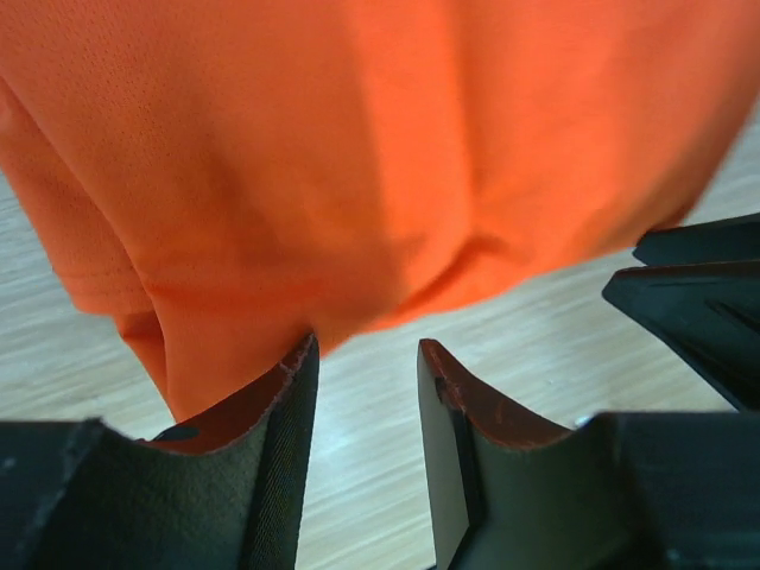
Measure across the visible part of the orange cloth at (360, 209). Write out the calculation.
Real span ≈ 25.0 cm
Opposite edges: (25, 209), (688, 209)
Span in the image = 688 - 25 = 663 px
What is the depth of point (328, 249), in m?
0.15
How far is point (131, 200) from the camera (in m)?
0.12
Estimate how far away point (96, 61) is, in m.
0.11
